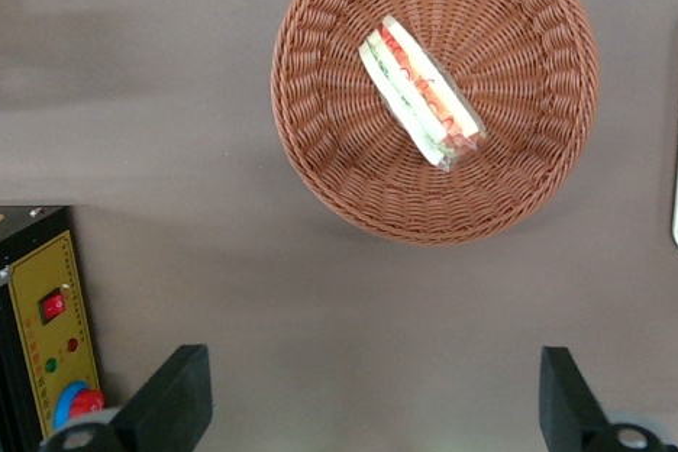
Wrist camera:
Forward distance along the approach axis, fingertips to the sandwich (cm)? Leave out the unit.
31.8
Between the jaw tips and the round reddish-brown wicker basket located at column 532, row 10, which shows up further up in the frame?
the round reddish-brown wicker basket located at column 532, row 10
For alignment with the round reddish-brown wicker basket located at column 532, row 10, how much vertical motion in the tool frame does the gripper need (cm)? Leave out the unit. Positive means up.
14.3
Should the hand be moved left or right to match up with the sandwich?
right
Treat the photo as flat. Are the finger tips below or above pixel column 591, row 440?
above
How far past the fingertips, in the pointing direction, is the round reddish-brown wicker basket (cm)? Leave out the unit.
38.3
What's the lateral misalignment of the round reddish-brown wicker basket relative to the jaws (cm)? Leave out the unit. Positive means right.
11.7
